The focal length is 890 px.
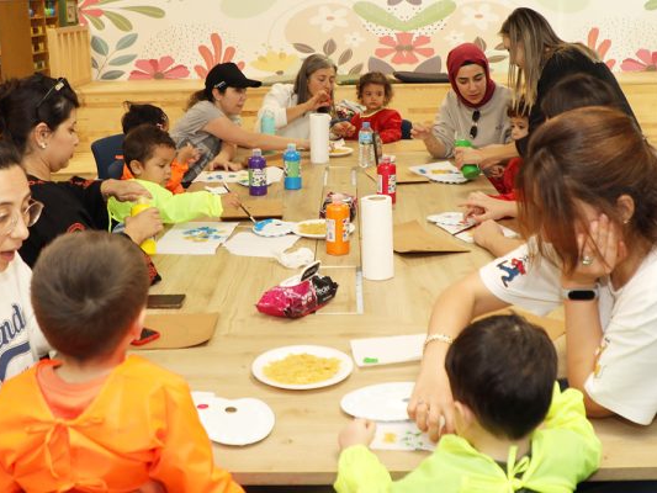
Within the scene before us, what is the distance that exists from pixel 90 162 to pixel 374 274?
457 cm

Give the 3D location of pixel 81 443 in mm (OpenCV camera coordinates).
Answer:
(-354, 282, 1284)

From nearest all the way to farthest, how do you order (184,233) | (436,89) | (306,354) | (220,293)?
(306,354) → (220,293) → (184,233) → (436,89)

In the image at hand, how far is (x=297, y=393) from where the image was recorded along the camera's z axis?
1.75m

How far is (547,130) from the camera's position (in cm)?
161

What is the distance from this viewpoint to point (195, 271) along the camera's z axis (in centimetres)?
259

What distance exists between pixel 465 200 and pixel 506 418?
215 centimetres

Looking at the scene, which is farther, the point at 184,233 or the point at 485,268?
the point at 184,233

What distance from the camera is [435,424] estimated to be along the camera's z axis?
1.56 meters

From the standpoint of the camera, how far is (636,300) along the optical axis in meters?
1.55

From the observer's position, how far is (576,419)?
1.46m

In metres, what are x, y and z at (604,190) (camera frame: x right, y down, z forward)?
(0.48, -0.10, 1.56)

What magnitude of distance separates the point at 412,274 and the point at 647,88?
4.91 m

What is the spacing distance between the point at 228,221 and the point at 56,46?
392cm

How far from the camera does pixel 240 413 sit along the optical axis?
1.64 metres

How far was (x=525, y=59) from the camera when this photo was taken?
385 cm

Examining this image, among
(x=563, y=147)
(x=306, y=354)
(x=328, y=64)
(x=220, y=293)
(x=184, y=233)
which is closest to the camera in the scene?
(x=563, y=147)

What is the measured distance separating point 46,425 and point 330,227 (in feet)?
5.01

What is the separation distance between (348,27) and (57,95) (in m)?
5.07

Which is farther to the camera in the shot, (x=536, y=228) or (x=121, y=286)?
(x=536, y=228)

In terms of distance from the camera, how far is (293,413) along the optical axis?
65.6 inches

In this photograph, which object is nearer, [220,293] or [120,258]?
[120,258]

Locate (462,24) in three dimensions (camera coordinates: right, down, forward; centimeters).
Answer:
(110, -182, 729)
